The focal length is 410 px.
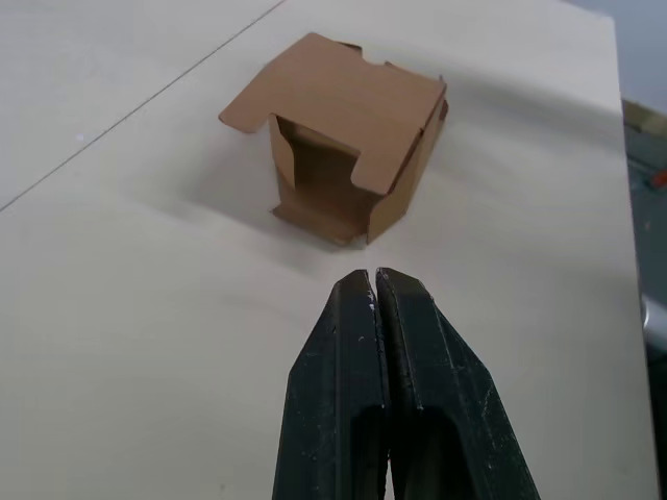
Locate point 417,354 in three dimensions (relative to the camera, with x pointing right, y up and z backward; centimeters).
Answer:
(1.3, -1.6, -6.3)

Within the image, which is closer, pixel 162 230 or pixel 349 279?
pixel 349 279

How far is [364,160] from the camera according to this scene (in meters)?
0.22

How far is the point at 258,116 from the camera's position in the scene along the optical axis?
0.22 meters

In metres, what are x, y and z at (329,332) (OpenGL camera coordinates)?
(-0.001, -0.015, -0.071)

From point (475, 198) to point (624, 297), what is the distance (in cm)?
11.5

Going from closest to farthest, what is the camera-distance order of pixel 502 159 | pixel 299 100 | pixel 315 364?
1. pixel 315 364
2. pixel 299 100
3. pixel 502 159

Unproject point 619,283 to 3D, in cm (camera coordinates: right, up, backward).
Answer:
(19.0, -2.4, -27.0)

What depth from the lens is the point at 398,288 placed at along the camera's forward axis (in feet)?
0.26

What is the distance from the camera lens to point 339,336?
68 mm

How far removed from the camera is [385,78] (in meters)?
0.26

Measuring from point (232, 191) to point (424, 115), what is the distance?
0.13m

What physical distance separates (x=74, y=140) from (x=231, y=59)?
6.28 inches

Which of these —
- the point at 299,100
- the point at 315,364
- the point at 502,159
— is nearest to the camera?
the point at 315,364

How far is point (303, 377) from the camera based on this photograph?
2.50 inches

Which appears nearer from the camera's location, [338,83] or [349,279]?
[349,279]

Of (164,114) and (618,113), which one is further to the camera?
(618,113)

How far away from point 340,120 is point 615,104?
1.239 feet

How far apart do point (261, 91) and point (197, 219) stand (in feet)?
0.28

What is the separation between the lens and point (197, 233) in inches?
9.46

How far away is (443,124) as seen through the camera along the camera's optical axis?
1.151 ft

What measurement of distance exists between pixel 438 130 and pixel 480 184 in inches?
2.57

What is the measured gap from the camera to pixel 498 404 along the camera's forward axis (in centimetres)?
6.0
